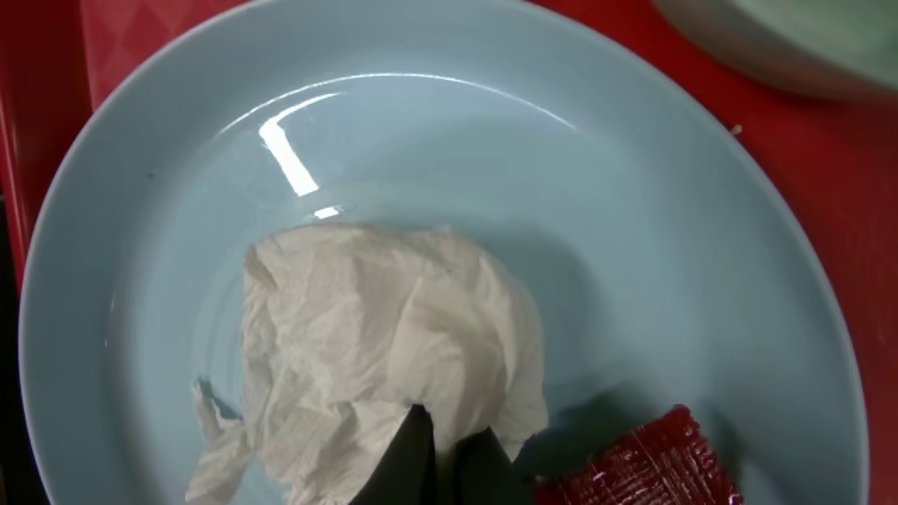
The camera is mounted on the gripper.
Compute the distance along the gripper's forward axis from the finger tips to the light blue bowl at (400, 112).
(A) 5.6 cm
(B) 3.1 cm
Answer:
(B) 3.1 cm
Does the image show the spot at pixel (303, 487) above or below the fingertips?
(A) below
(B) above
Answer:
(A) below
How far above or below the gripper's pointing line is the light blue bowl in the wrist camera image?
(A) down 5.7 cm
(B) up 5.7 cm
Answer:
(B) up 5.7 cm
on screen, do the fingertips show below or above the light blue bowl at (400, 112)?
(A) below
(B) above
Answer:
(A) below
